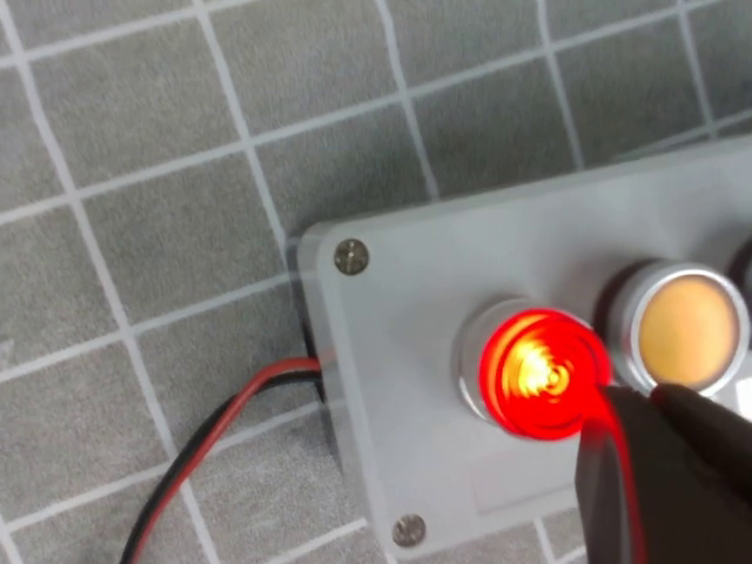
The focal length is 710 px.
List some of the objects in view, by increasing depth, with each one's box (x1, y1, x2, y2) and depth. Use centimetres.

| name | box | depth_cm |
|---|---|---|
| red indicator light | [479, 309, 611, 441] | 12.9 |
| gray control box | [298, 139, 752, 557] | 13.8 |

